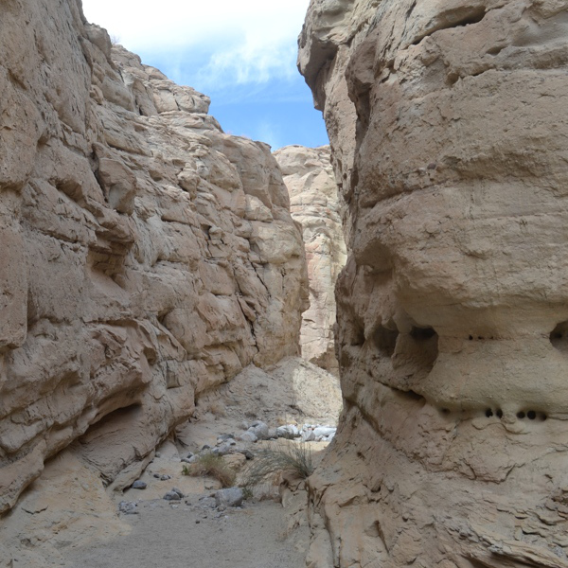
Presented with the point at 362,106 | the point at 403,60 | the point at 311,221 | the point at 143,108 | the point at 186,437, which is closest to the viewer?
the point at 403,60

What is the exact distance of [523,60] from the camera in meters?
2.94

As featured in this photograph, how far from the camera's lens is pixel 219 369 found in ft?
35.0

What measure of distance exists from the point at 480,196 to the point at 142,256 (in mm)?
5909

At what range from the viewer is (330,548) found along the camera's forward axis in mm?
3576

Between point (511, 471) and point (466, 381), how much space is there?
19.9 inches

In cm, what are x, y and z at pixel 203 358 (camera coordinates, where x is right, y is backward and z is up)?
(-147, -1005, -135)

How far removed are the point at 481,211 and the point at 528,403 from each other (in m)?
1.03

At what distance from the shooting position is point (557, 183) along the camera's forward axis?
277cm

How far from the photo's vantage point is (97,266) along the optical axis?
6465 mm

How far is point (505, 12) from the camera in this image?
119 inches

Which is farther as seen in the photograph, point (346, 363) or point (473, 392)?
point (346, 363)

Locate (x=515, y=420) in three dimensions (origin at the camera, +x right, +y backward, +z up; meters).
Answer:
(1.21, -2.89, -0.71)

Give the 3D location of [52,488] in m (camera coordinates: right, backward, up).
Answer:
(-1.99, -4.75, -1.76)

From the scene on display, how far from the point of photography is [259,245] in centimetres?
1370

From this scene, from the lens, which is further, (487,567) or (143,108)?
(143,108)

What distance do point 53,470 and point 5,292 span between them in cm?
216

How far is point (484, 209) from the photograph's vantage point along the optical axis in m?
2.91

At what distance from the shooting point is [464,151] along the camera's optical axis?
297 cm

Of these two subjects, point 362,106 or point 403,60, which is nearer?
point 403,60

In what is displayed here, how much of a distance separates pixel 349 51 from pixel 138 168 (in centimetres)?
488

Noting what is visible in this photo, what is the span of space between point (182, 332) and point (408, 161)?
6257 mm

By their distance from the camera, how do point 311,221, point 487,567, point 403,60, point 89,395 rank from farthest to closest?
point 311,221 → point 89,395 → point 403,60 → point 487,567
